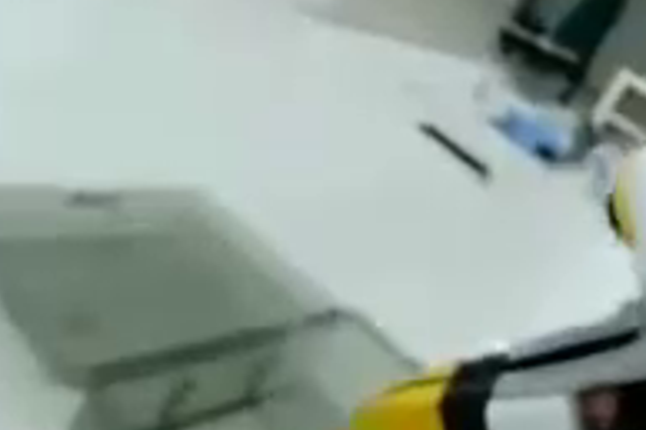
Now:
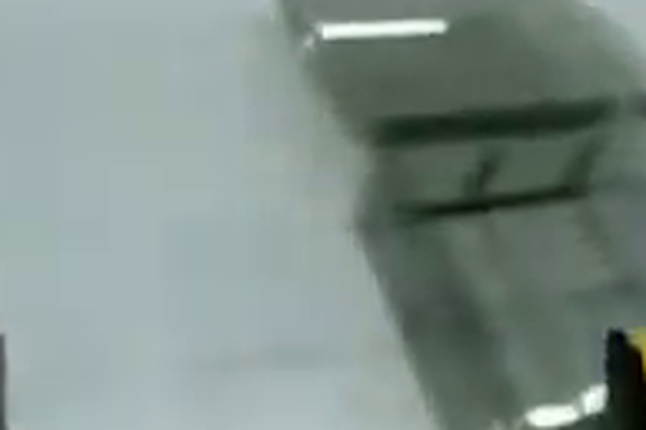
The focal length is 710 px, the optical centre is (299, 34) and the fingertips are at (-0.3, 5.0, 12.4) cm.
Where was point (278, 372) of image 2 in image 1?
out of view
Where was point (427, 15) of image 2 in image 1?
[107, 245]
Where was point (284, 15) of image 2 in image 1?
out of view
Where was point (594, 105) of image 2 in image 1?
[273, 330]
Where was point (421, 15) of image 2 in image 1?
[101, 244]
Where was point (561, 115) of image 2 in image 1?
[242, 339]
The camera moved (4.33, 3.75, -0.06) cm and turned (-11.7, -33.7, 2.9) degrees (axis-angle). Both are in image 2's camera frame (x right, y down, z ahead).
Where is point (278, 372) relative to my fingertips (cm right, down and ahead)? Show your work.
Same point in image 1: out of view, so can't triangulate
Depth ≈ 19.9 cm
Right of the camera ≈ -0.6 cm
Down from the camera ≈ 10.3 cm
Offset = (right, down, depth) - fingertips = (-0.6, 10.3, 19.9) - (-0.3, 5.0, 12.4) = (-0.3, 5.3, 7.5) cm
If I closed now, would that point be between the fingertips? no
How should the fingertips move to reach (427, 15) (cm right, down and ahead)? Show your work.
Same point in image 1: (107, 245)
Lens distortion: too large to triangulate
Depth ≈ 34.8 cm
Right of the camera = (x - centre x) × depth / focal length = (427 - 299) × 34.8 / 710 = 6.3 cm
Down from the camera = (y - centre y) × depth / focal length = (15 - 34) × 34.8 / 710 = -0.9 cm
Offset = (right, down, depth) - fingertips = (6.3, -0.9, 34.8) - (-0.3, 5.0, 12.4) = (6.6, -5.9, 22.4) cm
If I closed now, would that point be between the fingertips? no
